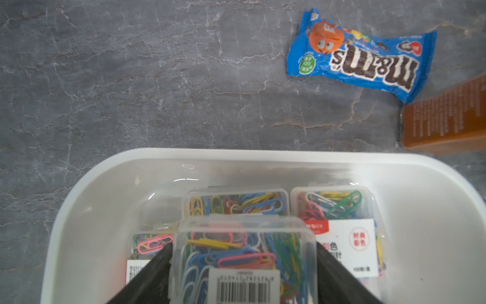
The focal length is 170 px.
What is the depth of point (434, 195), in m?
0.109
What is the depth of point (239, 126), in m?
0.164
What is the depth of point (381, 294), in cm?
14.9
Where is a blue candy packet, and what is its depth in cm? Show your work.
Position in the image: (331, 51)
Edges: (296, 36), (429, 69)
Apparent size = √((429 − 296)² + (69 − 36)²) = 137 px
Physical size ≈ 12.7 cm
Distance = focal length × physical size ÷ apparent size = 170 × 12.7 ÷ 137 = 15.8 cm
